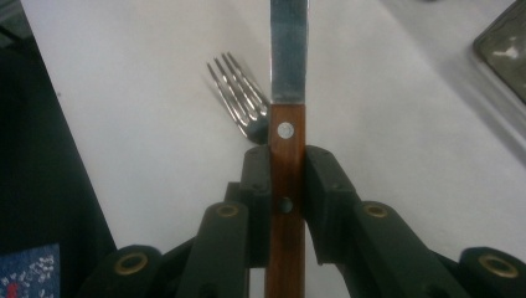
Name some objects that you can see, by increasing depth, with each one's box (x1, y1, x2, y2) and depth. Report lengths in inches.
blue patterned fabric: [0, 245, 60, 298]; 6.0 in
silver metal fork: [207, 52, 269, 144]; 6.7 in

